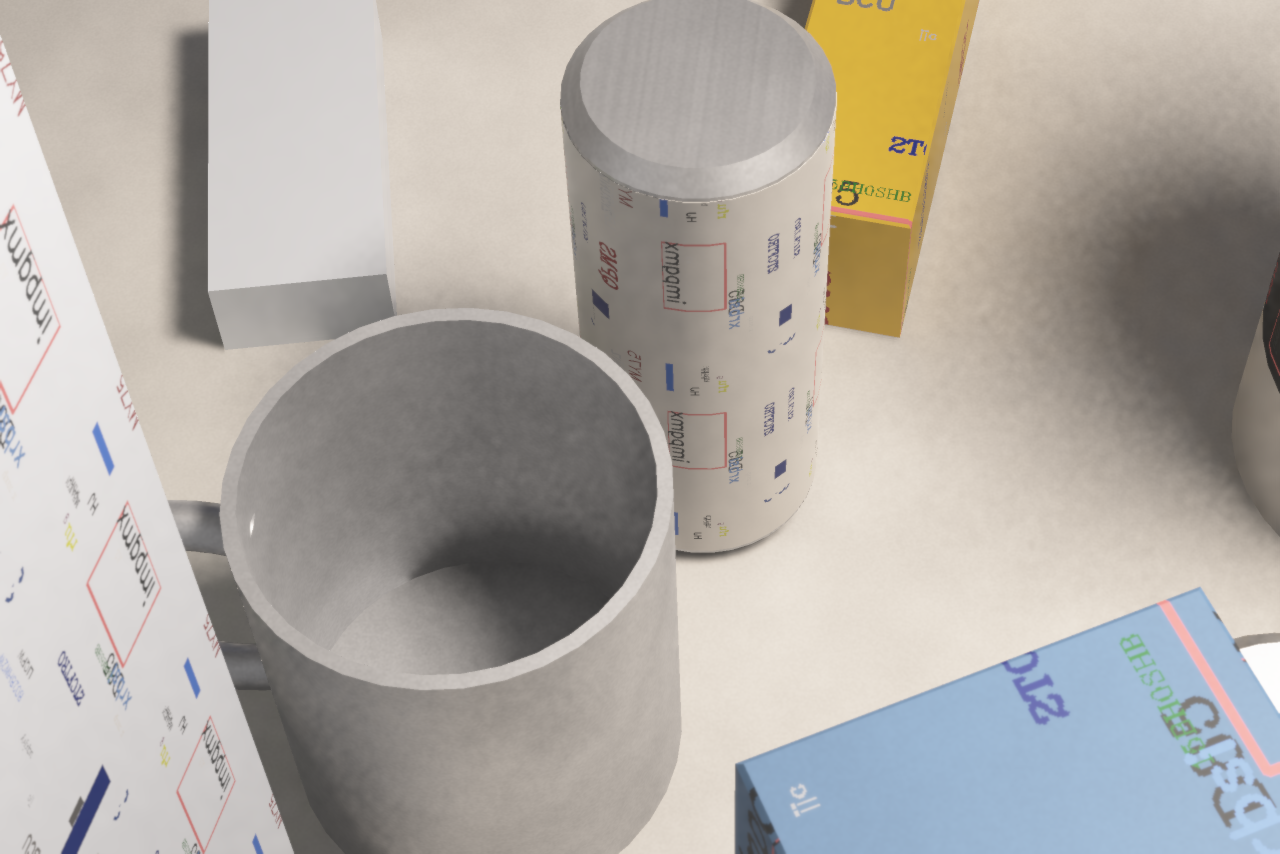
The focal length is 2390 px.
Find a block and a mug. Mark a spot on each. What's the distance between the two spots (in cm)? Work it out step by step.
Block: pixel (297, 171), depth ≈ 59.0 cm
Mug: pixel (459, 563), depth ≈ 54.7 cm
Gap across the image ≈ 10.4 cm
Depth gap = 59.0 − 54.7 = 4.3 cm
Distance = √(gap across the image² + depth gap²) = √(10.4² + 4.3²) = 11.3 cm
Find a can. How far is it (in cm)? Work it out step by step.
Position in the image: (708, 244)
Edge pixels: (575, 276), (826, 276)
Apparent span = 826 − 575 = 251 px
Real span ≈ 5.1 cm
Distance from the camera = focal length × real span ÷ apparent span = 2390 × 5.1 ÷ 251 = 48.6 cm
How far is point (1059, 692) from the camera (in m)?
0.289
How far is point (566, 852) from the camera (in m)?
0.493
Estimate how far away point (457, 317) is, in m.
0.472
